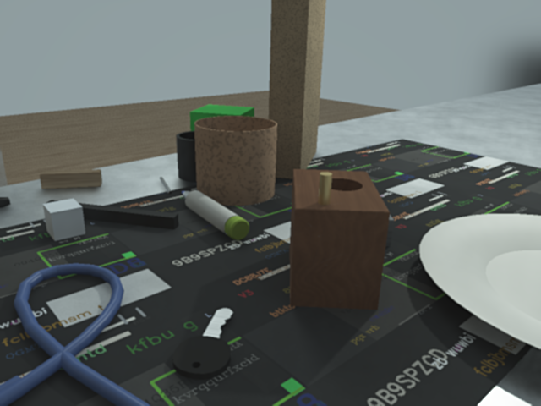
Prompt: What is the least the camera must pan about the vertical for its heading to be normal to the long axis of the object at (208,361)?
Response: about 78°

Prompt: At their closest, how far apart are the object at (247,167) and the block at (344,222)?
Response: about 8.9 centimeters

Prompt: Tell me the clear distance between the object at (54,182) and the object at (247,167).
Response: about 9.3 centimeters

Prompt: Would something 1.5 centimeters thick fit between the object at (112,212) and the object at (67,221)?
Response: no

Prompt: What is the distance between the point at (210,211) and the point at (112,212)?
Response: about 7.6 centimeters

